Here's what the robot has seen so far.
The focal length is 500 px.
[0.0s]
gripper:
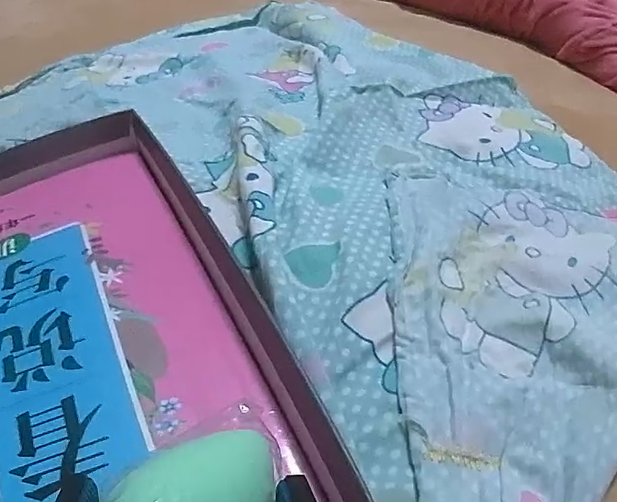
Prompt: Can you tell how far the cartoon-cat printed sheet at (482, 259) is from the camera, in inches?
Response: 9.1 in.

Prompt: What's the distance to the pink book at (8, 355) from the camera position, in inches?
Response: 7.1 in.

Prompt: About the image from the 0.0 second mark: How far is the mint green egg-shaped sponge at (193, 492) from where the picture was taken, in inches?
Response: 4.0 in.

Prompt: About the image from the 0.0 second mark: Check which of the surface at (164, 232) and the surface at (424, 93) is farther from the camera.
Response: The surface at (424, 93).

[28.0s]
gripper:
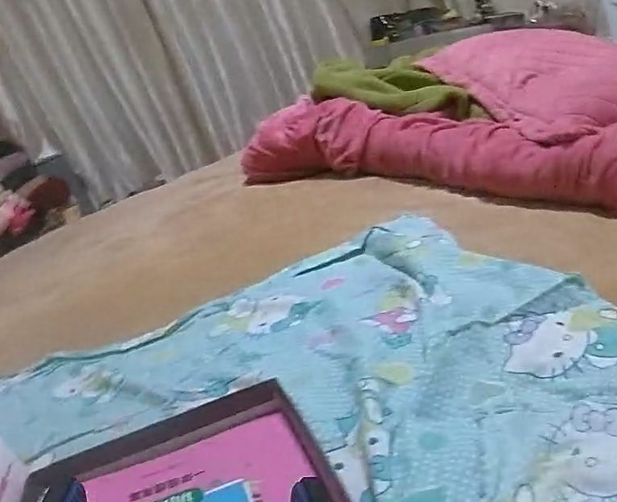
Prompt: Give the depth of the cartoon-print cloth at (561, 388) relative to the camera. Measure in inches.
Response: 12.4 in.

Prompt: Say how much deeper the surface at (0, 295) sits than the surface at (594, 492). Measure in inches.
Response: 33.4 in.

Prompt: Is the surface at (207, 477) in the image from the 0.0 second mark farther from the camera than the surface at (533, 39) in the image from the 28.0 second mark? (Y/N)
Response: N.

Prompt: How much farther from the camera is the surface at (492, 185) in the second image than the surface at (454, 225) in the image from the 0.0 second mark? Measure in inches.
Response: 17.5 in.

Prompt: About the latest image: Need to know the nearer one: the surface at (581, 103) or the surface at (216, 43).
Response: The surface at (581, 103).

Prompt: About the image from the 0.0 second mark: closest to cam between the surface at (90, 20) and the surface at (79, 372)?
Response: The surface at (79, 372).

